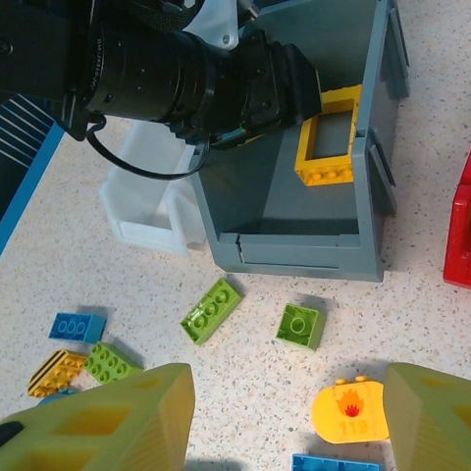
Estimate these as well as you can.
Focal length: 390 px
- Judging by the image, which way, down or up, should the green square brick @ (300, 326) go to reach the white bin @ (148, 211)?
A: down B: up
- B: up
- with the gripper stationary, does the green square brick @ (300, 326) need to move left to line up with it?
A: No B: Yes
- B: Yes
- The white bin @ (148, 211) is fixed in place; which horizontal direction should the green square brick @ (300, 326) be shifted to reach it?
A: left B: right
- A: left
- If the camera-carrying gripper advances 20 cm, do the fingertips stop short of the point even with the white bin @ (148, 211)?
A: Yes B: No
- A: Yes
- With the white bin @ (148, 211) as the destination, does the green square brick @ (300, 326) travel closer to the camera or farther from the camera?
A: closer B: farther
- B: farther
